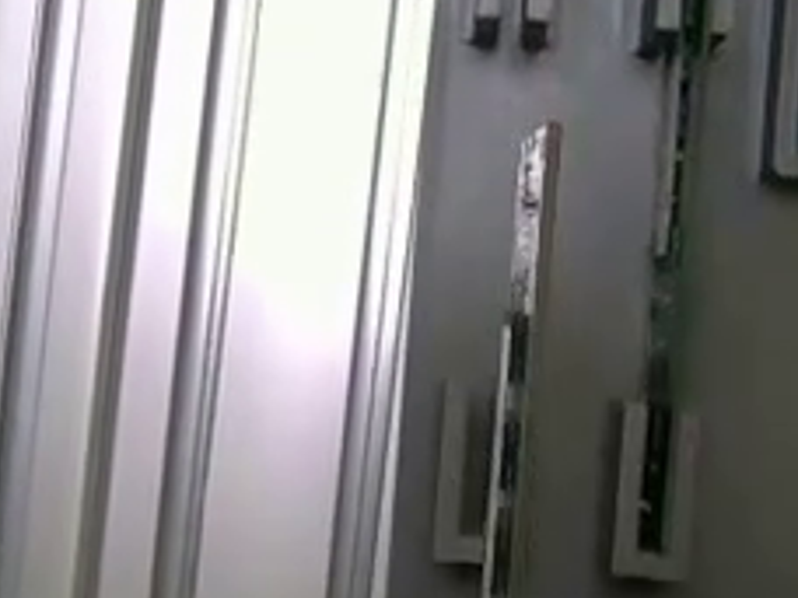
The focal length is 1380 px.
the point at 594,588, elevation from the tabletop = 15 mm
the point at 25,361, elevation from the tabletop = 0 mm
